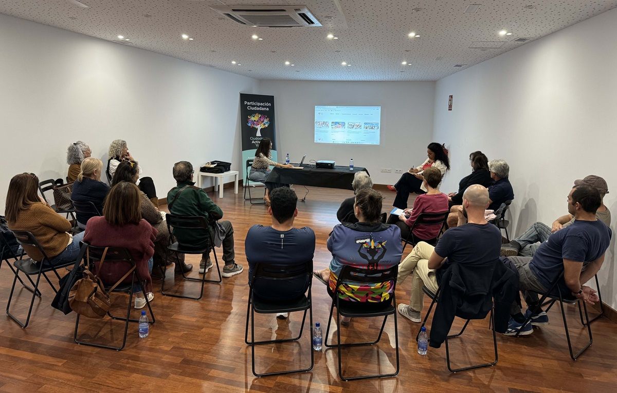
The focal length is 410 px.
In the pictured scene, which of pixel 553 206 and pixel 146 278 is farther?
pixel 553 206

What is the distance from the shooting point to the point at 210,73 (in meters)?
9.61

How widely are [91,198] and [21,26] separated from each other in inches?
110

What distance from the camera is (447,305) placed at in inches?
110

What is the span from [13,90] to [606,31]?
685cm

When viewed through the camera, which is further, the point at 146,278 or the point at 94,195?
the point at 94,195

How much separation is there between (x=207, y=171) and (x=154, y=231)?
6.18m

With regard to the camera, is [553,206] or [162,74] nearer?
[553,206]

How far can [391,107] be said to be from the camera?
11477 mm

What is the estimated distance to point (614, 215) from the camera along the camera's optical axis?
379 centimetres

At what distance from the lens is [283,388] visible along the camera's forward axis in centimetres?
267

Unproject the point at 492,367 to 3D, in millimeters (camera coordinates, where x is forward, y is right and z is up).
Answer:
(2961, 1329, -1231)

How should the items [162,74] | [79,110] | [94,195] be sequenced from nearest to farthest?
[94,195], [79,110], [162,74]

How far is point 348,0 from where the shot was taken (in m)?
3.87

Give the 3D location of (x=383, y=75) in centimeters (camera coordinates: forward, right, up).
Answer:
(1002, 183, 294)

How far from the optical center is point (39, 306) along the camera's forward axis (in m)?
3.70

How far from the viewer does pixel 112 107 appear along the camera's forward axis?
6926 millimetres

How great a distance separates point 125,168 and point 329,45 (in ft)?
12.0

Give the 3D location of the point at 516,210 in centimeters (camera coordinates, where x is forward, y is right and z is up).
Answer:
(590, 299, -21)

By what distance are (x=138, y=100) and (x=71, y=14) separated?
2612 millimetres

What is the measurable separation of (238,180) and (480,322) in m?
7.97

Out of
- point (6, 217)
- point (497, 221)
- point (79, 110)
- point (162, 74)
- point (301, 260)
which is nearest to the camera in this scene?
point (301, 260)

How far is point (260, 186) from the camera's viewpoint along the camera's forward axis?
11305 mm
